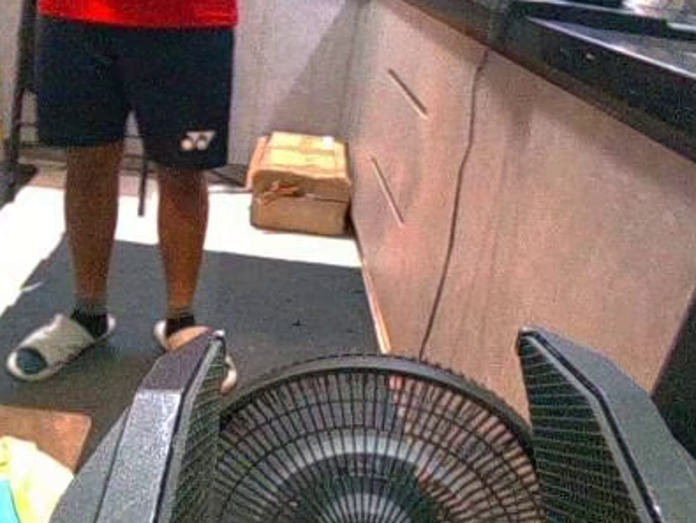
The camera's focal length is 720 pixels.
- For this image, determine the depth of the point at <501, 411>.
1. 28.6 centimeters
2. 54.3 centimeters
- 2. 54.3 centimeters
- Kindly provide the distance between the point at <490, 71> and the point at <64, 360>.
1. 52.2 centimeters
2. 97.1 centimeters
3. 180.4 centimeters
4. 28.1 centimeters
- 2. 97.1 centimeters
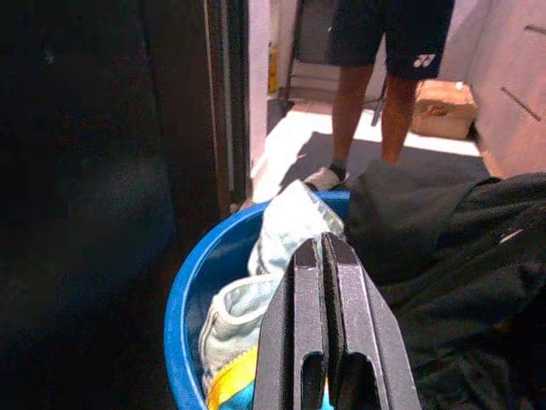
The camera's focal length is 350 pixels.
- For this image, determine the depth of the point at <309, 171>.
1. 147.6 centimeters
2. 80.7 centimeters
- 1. 147.6 centimeters
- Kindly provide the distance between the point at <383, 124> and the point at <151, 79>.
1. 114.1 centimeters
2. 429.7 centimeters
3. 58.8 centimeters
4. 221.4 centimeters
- 1. 114.1 centimeters
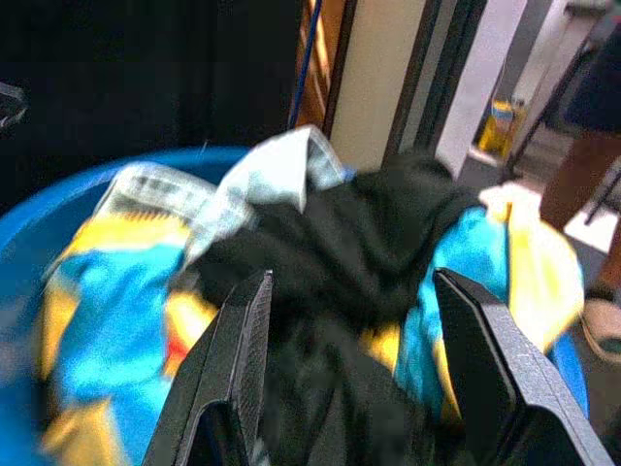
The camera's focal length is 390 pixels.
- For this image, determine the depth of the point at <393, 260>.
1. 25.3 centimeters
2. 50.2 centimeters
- 1. 25.3 centimeters
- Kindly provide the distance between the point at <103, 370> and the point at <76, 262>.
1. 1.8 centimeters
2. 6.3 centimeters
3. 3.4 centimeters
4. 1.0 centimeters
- 2. 6.3 centimeters
